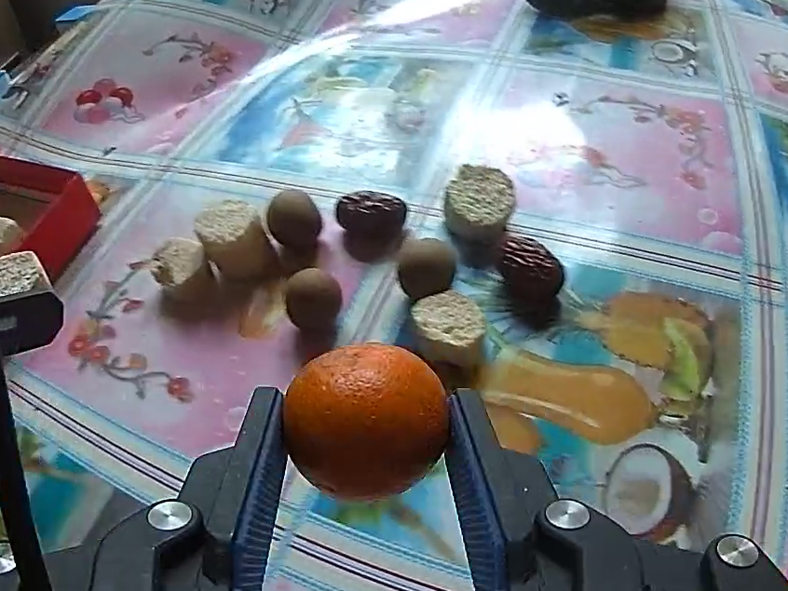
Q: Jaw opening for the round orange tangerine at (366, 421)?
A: 3.3 centimeters, roughly.
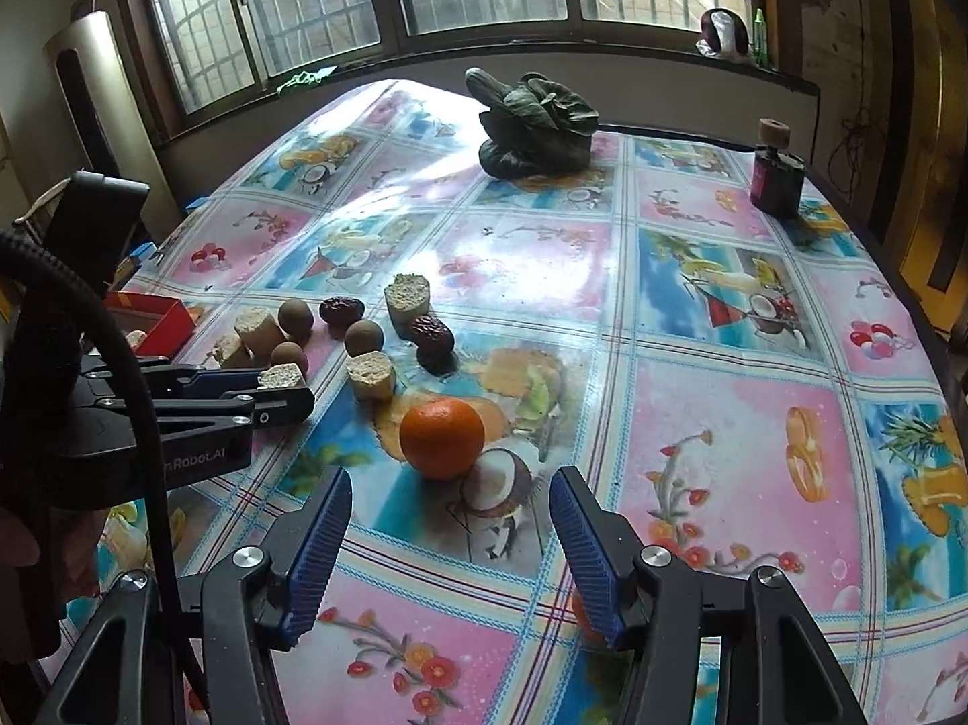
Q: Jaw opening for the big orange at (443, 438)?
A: 3.5 centimeters, roughly.
